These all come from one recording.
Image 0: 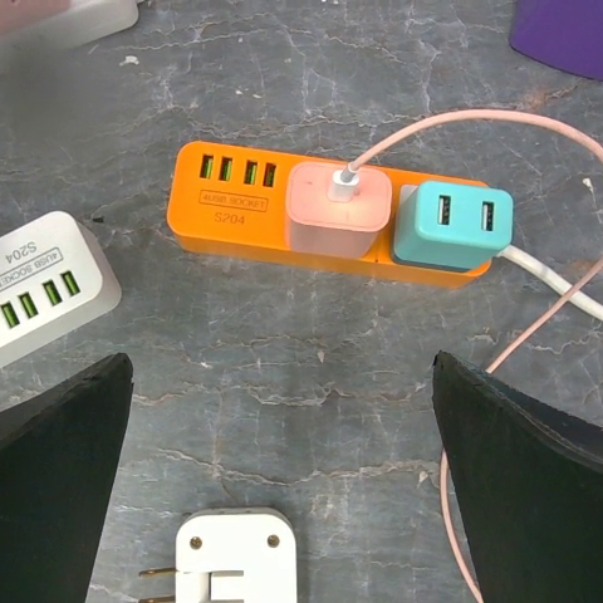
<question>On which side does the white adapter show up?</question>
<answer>Left.</answer>
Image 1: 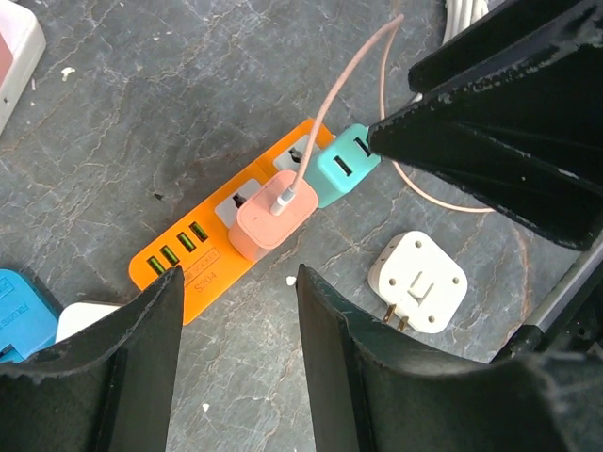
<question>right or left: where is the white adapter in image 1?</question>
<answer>Right.</answer>
